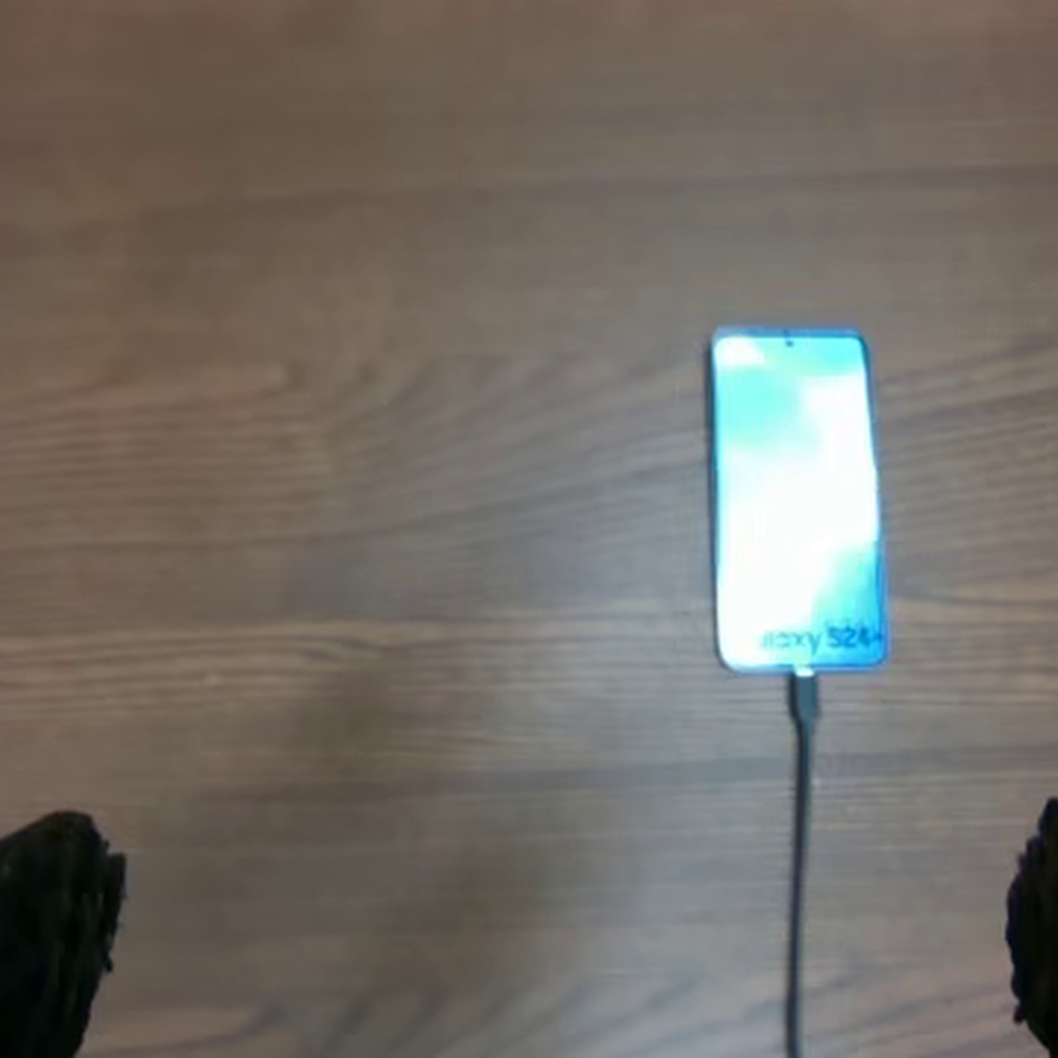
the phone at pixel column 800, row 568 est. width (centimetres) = 7.6
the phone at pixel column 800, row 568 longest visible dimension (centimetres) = 16.0
